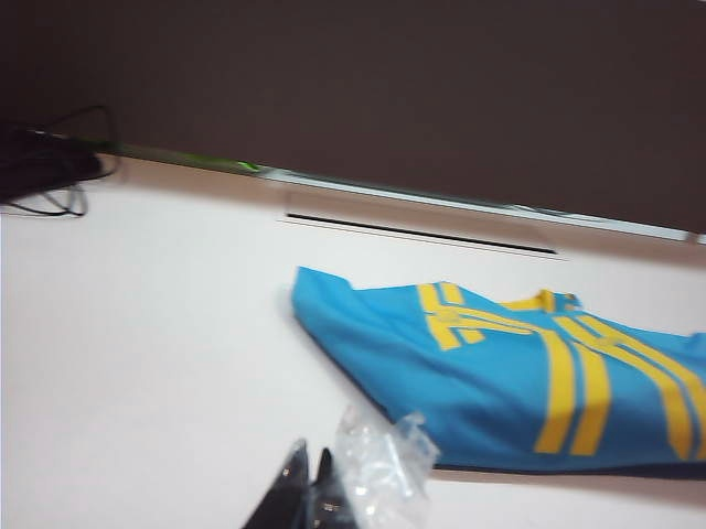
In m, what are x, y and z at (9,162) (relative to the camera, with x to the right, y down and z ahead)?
(-0.398, -0.117, 0.566)

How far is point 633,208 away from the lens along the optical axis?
805mm

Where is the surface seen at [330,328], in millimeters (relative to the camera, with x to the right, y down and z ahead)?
(-25, 48, 382)

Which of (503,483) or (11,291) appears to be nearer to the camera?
(503,483)

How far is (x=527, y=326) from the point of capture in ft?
1.368

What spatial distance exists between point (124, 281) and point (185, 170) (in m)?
0.323

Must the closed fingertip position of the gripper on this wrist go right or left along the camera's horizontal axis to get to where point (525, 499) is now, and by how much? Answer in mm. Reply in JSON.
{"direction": "right", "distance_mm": 108}

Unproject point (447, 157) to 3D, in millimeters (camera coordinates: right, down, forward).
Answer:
(126, -162, 745)

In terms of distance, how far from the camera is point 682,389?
346 mm

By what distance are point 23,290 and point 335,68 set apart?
450 mm

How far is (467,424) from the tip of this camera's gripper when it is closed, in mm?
239

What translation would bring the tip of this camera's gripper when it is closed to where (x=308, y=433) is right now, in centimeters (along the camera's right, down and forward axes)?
(-2.5, 7.0, 22.6)

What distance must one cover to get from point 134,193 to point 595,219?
683mm

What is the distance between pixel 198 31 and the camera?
0.629m

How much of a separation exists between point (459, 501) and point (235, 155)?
586 millimetres

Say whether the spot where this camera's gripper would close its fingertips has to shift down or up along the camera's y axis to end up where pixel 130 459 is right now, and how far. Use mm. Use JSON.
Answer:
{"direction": "down", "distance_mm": 70}

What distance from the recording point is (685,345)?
1.641 feet

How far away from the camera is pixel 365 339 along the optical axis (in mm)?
364

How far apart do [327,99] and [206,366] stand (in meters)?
0.450

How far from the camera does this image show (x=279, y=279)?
488mm

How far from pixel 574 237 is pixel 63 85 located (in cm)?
74.6

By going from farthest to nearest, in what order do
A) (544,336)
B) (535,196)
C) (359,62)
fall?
(535,196)
(359,62)
(544,336)

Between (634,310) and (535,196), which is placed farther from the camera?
(535,196)

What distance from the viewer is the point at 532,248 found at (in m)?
0.683

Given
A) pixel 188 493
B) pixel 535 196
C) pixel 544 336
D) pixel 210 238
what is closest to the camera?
pixel 188 493

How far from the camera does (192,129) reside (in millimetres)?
711

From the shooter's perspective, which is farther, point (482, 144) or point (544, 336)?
point (482, 144)
